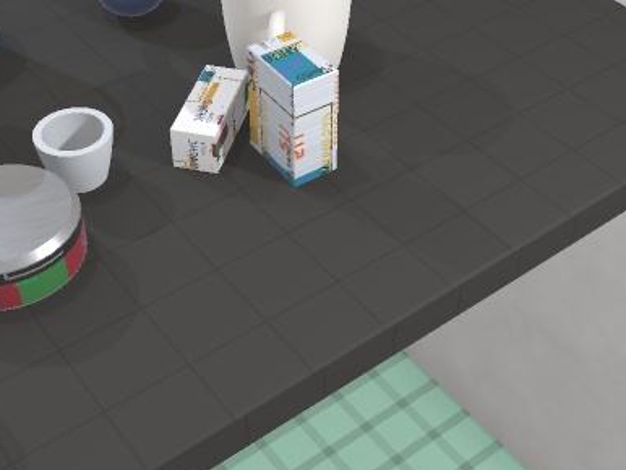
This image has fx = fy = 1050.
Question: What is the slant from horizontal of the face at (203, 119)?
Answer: 0°

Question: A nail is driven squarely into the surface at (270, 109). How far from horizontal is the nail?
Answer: 0°

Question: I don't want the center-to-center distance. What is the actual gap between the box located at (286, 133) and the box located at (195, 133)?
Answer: 1.2 cm

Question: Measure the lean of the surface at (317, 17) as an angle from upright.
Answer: 2°

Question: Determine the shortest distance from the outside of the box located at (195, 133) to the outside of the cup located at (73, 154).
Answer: 3.3 cm

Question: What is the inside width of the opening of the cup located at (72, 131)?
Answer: 3.6 cm

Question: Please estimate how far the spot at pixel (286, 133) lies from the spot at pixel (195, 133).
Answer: 5.5 cm

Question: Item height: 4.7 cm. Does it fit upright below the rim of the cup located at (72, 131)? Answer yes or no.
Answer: no

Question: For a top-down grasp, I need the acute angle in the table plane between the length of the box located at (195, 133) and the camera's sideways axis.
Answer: 76°

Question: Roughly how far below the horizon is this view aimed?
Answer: 44°

